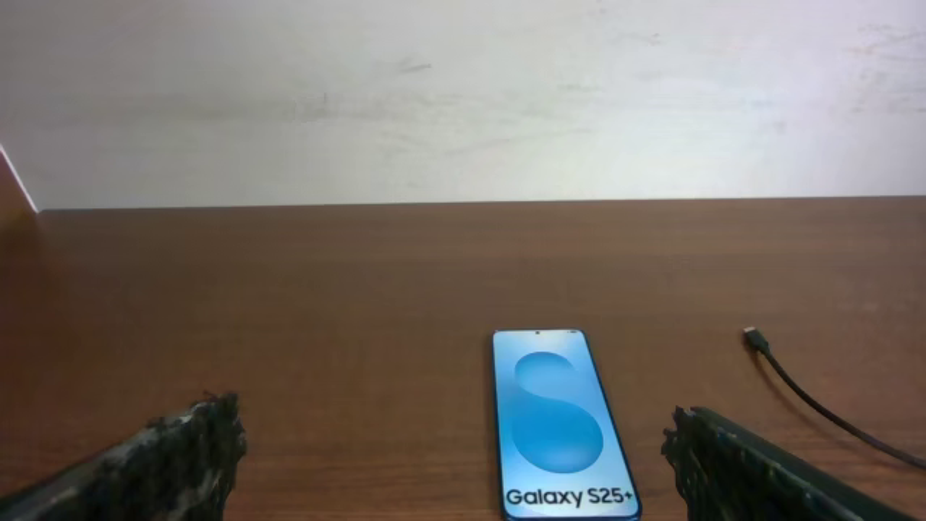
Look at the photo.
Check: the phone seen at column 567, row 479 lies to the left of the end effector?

no

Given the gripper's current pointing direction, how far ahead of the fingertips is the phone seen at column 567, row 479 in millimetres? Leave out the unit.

115

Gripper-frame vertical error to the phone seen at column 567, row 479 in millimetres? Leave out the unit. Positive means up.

-158

